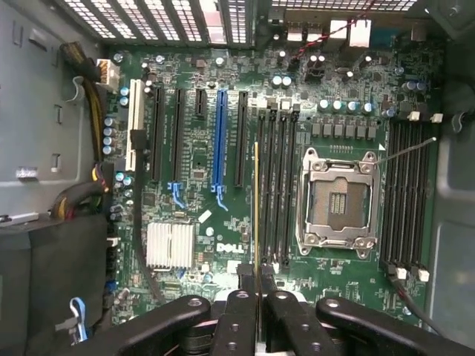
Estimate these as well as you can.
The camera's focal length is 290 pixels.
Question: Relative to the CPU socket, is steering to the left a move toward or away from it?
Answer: Away from.

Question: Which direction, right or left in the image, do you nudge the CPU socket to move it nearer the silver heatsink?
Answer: Left.

